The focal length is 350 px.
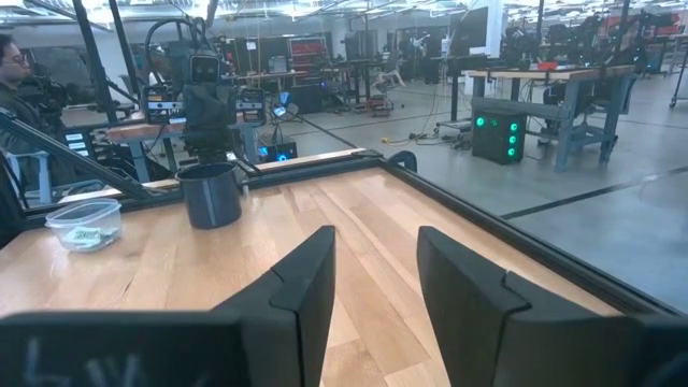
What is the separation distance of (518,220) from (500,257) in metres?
2.31

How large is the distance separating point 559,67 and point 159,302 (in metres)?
3.60

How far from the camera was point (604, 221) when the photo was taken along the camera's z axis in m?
2.41

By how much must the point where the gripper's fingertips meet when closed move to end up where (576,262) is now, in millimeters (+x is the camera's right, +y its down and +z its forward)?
(251, 59, 286)

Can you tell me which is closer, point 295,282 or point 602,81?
point 295,282

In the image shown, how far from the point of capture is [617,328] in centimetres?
3.8

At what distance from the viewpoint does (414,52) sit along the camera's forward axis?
4949mm

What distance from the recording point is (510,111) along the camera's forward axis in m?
3.54

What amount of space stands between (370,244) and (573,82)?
3.51 meters

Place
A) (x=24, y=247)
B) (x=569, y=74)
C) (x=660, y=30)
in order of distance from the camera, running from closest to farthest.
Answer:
(x=24, y=247) < (x=569, y=74) < (x=660, y=30)

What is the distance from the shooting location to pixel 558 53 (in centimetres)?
332.4

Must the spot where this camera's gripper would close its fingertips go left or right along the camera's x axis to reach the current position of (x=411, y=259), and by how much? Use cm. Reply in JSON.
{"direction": "right", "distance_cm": 7.4}

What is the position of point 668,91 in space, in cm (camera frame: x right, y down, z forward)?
(426.8, -135.8, 460.9)

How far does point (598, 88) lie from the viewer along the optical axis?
11.387 ft

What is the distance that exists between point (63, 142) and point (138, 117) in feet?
1.14

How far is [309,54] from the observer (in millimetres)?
4911

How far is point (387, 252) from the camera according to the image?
1.564 ft

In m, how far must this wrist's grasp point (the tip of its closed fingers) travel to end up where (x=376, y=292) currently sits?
0.30

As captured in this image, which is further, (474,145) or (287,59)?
(287,59)

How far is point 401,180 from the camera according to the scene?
743 millimetres

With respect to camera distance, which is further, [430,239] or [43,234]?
[43,234]

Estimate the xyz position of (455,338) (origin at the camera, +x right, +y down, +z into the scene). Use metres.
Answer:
(0.025, 0.033, 0.080)

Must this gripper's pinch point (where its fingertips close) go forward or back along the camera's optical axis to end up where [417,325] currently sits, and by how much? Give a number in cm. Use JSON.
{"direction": "forward", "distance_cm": 23.6}

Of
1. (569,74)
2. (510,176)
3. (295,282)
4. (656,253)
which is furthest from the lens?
(510,176)

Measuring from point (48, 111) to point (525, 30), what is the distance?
385.7cm

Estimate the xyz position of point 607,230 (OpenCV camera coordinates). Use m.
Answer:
(1.735, 0.241, 2.302)

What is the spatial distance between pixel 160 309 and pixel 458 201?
454mm
